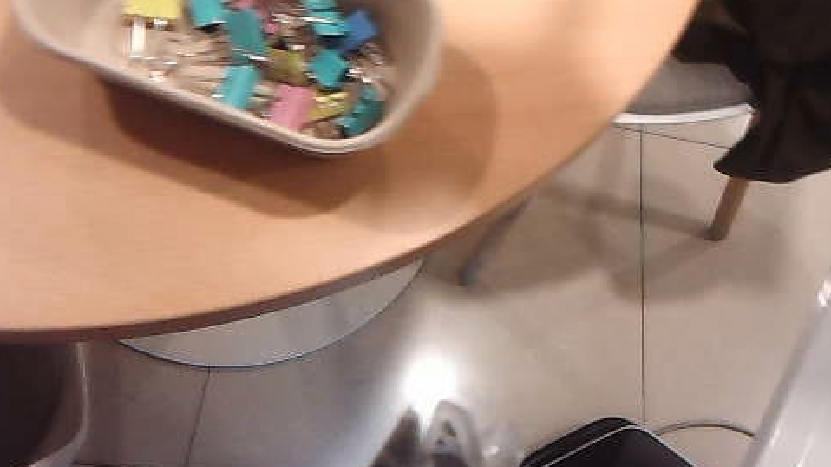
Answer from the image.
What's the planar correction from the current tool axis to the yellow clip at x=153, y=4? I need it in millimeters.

left 166 mm, down 58 mm

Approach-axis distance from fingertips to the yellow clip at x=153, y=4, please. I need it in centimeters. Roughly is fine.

31 cm

